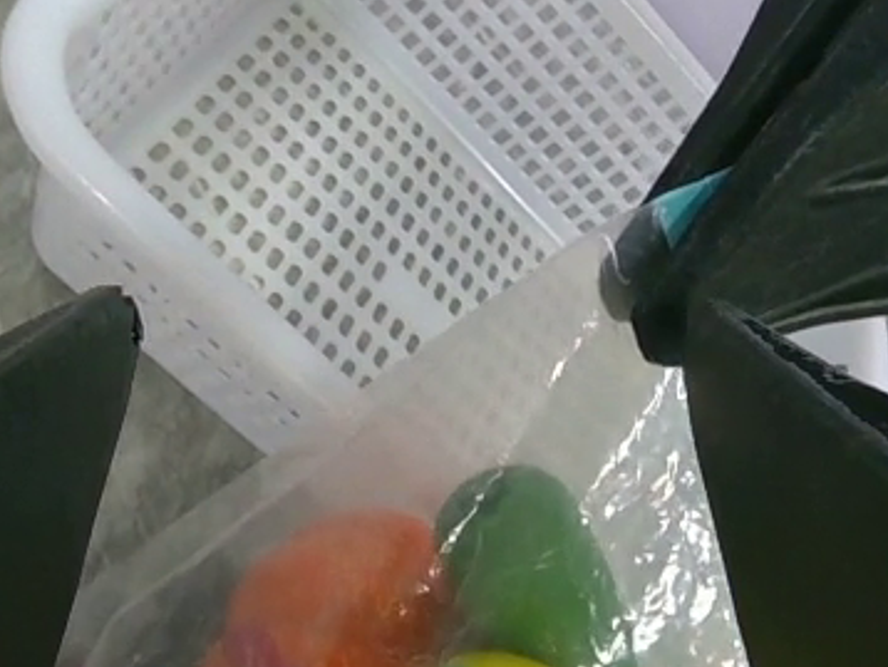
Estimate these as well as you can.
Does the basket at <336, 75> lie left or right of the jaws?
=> Left.
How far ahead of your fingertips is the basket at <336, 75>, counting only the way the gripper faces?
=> 232 millimetres.
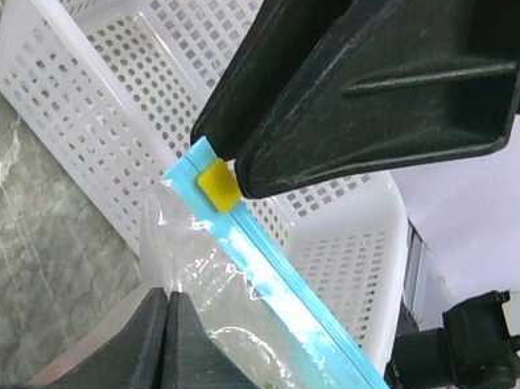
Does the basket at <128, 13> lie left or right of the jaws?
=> Left.
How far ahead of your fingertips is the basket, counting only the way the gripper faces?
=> 352 millimetres.
